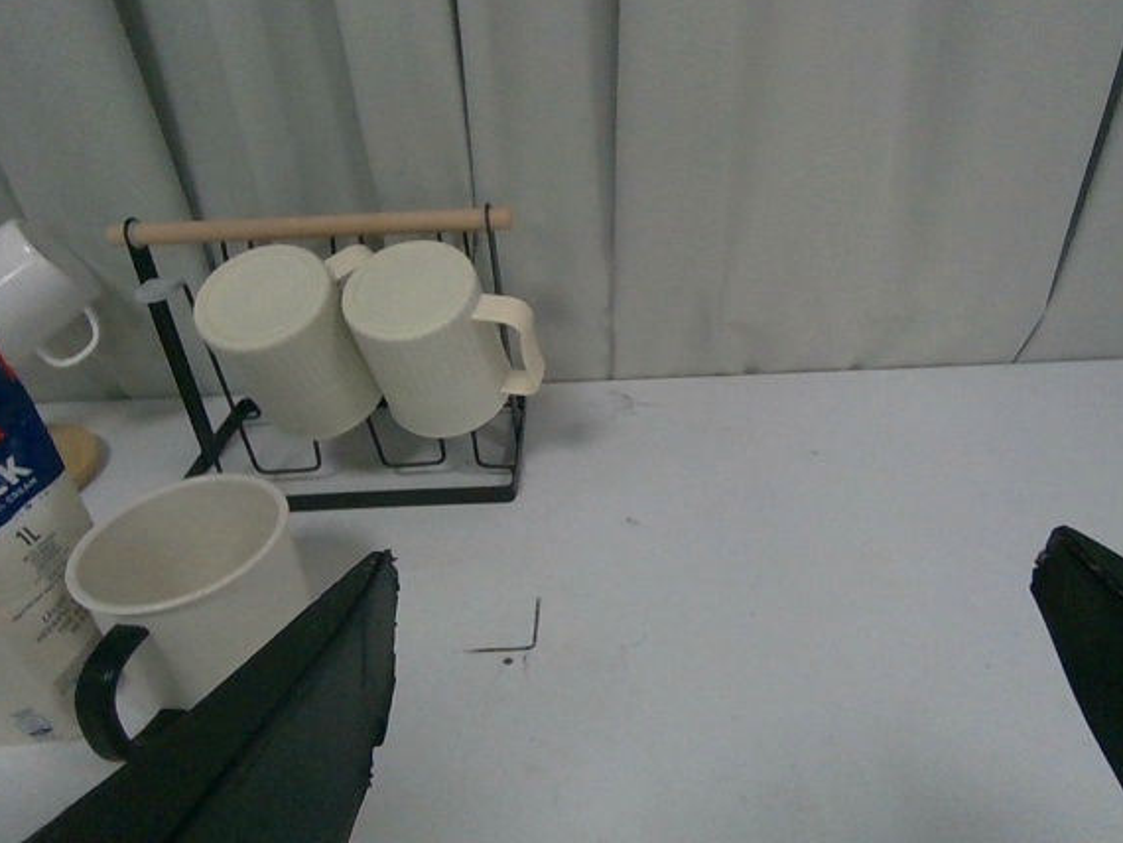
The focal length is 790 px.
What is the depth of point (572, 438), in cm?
58.3
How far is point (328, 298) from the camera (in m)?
0.427
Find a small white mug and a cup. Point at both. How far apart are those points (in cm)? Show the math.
Small white mug: pixel (198, 566), depth ≈ 42.0 cm
Cup: pixel (420, 316), depth ≈ 42.1 cm
Difference across the image ≈ 18.1 cm
Depth difference = 42.1 − 42.0 = 0.1 cm
Straight-line distance = √(difference across the image² + depth difference²) = √(18.1² + 0.1²) = 18.1 cm
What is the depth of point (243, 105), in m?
0.480
